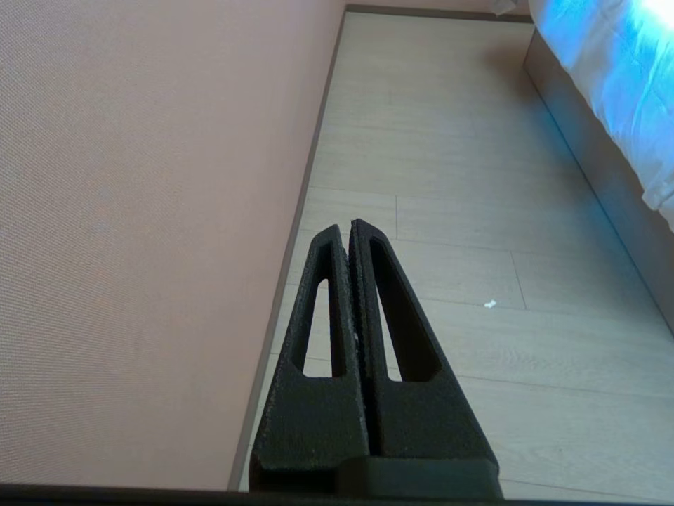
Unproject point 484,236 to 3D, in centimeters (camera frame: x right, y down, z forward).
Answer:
(38.9, -4.5, 123.9)

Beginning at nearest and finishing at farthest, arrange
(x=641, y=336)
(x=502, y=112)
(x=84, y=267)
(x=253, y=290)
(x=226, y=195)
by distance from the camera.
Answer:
1. (x=84, y=267)
2. (x=226, y=195)
3. (x=253, y=290)
4. (x=641, y=336)
5. (x=502, y=112)

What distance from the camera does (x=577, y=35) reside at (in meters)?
1.30

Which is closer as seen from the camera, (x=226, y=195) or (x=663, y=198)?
(x=226, y=195)

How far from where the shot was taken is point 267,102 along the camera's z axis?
2.354 feet

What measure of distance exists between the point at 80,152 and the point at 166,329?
0.20 meters

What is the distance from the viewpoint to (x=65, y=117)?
222mm

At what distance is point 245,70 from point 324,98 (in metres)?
1.23

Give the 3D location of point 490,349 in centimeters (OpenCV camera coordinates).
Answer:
(32.0, 20.3, 97.8)

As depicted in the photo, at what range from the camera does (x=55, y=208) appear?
221 mm

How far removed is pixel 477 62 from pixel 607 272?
51.37 inches

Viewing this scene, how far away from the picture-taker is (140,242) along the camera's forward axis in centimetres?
31.8

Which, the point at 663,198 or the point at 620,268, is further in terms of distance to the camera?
the point at 620,268

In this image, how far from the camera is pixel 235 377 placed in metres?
0.69

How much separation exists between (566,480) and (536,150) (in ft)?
3.64

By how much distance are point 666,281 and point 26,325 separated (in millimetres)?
1229

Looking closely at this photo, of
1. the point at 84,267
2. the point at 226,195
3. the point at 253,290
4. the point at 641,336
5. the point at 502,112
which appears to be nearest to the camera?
the point at 84,267

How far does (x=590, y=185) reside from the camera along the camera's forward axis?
56.36 inches

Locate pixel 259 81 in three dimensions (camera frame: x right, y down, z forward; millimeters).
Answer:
(-110, -242, 636)

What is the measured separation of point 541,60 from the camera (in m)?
1.88

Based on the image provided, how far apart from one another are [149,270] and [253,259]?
0.39 meters

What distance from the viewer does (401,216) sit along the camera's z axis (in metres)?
1.28
